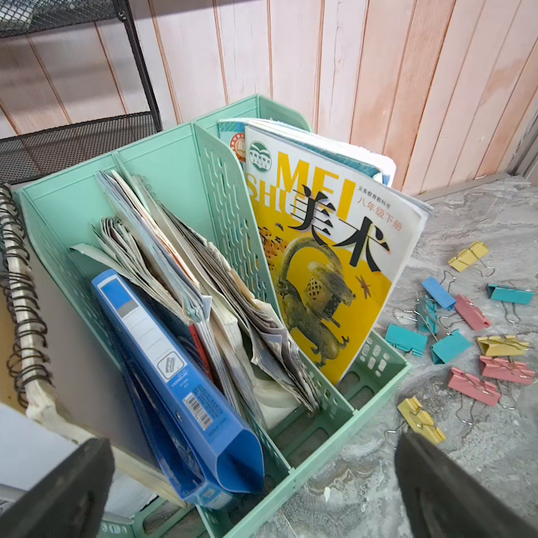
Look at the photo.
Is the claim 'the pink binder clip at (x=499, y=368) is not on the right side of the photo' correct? no
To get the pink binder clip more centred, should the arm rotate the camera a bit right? yes
